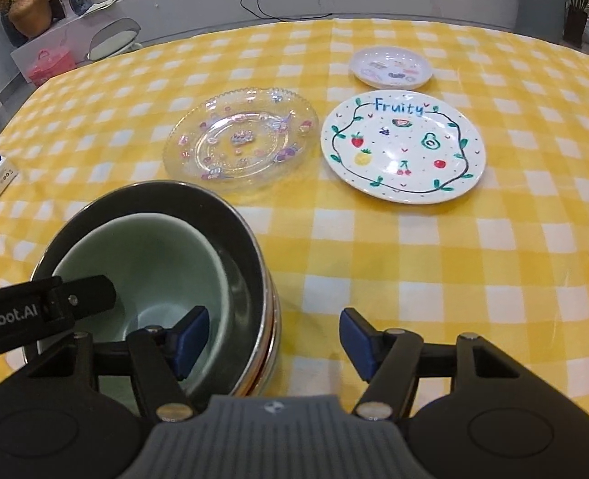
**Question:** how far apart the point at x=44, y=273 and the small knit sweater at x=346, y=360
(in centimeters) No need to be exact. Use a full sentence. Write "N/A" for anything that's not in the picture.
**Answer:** N/A

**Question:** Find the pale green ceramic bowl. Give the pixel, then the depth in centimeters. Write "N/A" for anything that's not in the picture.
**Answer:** x=154, y=263, 15 centimeters

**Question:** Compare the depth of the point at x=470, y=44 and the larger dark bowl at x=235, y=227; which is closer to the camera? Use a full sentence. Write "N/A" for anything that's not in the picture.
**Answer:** Between the point at x=470, y=44 and the larger dark bowl at x=235, y=227, the one closer to the camera is the larger dark bowl at x=235, y=227.

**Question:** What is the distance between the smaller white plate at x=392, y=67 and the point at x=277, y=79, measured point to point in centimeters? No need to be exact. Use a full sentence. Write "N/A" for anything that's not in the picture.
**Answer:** As the crow flies, the smaller white plate at x=392, y=67 to the point at x=277, y=79 is 14 centimeters.

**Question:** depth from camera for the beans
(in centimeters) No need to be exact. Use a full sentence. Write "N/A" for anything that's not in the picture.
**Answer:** N/A

